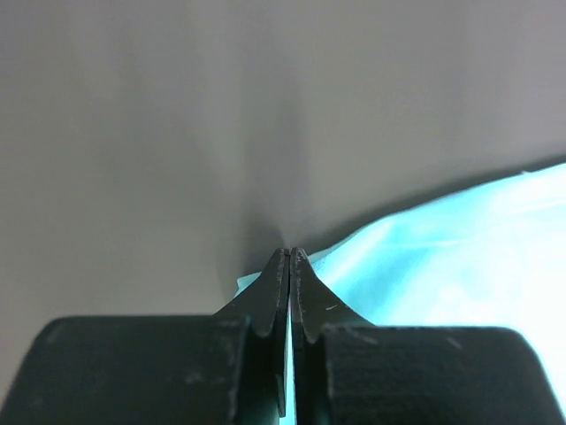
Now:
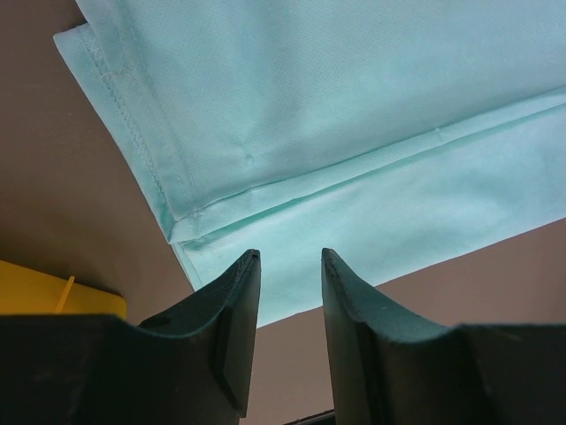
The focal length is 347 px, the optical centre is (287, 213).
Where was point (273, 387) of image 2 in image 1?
out of view
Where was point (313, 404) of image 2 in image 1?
out of view
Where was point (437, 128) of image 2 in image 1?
out of view
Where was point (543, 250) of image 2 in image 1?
out of view
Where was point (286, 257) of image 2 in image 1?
out of view
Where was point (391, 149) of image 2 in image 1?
out of view
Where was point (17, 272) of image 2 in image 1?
out of view
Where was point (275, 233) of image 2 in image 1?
out of view
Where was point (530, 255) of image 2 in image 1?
out of view
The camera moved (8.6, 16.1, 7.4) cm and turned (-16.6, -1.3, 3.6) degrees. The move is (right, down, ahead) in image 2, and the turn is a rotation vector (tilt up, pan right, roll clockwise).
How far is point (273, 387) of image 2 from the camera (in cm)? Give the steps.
In image 1: out of view, so can't triangulate
Estimated depth ≈ 31.0 cm
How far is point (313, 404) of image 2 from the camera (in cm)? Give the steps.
In image 1: out of view, so can't triangulate
Estimated depth ≈ 34.0 cm
